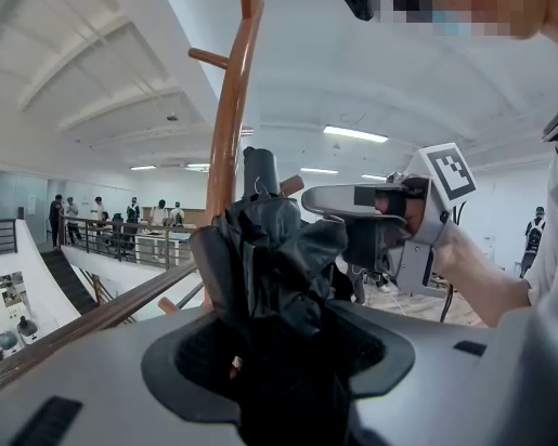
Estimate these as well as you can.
- What's the distance from my viewpoint to the spot at pixel (205,101)? Reply in plain English.
- It's roughly 1.041 m from the lens.
- Check which of the pole near (226,132) and the umbrella near (280,262) is farther from the camera. Reply in plain English.
- The pole, by depth.
- How far is it from the spot at pixel (319,315) over to the umbrella near (280,262)? Reply in plain English.
- It's about 0.042 m.
- Give me the range from the camera to the spot at pixel (220,174). Reply in plain English.
- Roughly 0.171 m from the viewpoint.
